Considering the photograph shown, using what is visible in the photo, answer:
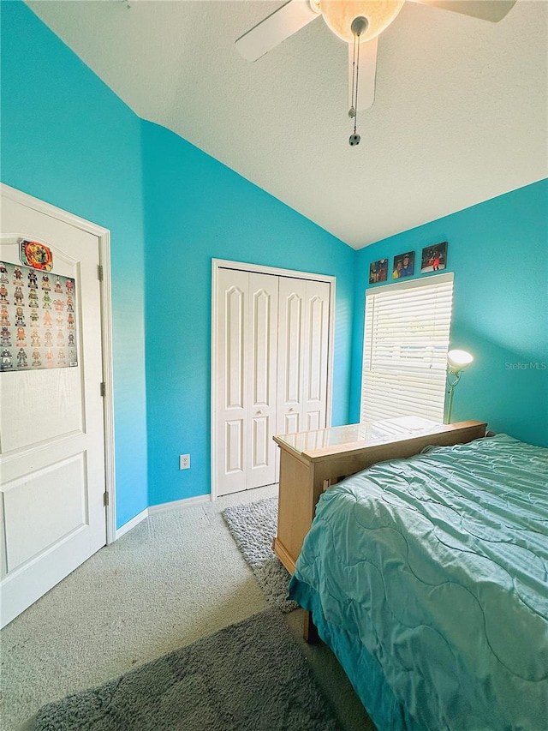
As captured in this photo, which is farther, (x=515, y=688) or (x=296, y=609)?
(x=296, y=609)

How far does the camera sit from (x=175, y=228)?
215 cm

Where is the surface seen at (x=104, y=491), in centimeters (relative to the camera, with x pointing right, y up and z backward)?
(-114, -84, -184)

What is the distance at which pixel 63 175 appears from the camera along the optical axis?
149cm

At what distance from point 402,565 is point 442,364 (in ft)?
6.17

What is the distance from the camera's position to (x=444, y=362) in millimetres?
2271

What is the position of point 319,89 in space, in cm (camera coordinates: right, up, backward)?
(25, 152, -151)

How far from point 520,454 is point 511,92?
181 centimetres

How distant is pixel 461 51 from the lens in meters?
1.22

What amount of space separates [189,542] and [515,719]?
1.83 metres

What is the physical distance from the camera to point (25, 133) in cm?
130

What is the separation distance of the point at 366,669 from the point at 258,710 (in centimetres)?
47

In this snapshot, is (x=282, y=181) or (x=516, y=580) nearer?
(x=516, y=580)

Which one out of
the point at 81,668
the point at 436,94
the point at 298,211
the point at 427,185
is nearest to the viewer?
the point at 81,668

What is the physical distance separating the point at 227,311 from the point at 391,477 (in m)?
1.76

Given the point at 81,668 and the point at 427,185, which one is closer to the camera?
the point at 81,668

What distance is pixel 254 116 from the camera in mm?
1770

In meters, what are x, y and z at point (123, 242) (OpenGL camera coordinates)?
(-1.03, 0.85, -1.88)

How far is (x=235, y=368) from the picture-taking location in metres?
2.45

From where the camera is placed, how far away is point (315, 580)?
1157 millimetres

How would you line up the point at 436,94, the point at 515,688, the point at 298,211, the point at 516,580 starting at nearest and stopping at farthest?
the point at 515,688, the point at 516,580, the point at 436,94, the point at 298,211

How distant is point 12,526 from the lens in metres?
1.35

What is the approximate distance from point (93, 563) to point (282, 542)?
1.19 m
